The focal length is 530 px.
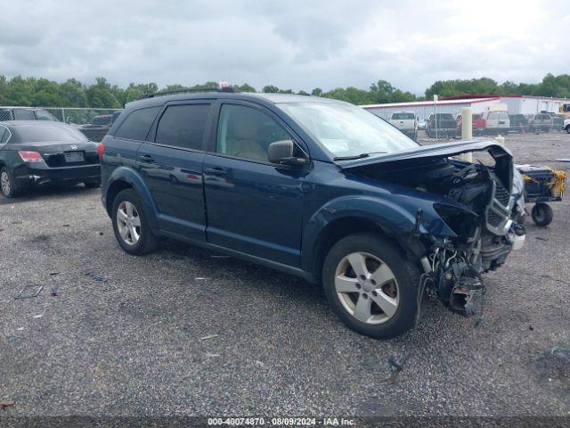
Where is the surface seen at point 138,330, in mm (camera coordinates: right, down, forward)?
(-1140, 904, 4098)

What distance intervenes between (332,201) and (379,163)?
45cm

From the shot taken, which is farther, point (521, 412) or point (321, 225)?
point (321, 225)

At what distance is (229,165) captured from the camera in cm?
475

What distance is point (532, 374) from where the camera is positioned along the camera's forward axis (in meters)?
3.40

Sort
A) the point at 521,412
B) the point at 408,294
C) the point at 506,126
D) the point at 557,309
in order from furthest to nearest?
the point at 506,126 > the point at 557,309 > the point at 408,294 > the point at 521,412

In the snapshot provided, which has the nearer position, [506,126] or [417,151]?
[417,151]

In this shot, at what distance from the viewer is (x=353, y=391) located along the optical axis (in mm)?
3234

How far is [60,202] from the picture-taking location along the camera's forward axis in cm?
981

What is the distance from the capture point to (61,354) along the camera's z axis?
3.71 m

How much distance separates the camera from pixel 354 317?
13.0ft

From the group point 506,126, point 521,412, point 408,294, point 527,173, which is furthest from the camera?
point 506,126

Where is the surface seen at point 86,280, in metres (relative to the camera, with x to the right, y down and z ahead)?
(-1.99, 0.67, 5.29)

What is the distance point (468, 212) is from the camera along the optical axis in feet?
12.2

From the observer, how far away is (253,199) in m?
4.54

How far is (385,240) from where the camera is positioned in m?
3.80

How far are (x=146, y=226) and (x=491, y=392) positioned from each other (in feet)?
13.0

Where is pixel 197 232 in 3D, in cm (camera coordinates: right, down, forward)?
(-86, 18, 515)

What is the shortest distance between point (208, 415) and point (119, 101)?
7472cm

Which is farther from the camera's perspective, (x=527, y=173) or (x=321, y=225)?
(x=527, y=173)

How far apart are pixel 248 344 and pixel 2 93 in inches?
2799

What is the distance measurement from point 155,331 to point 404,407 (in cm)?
199

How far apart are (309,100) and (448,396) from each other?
3090mm
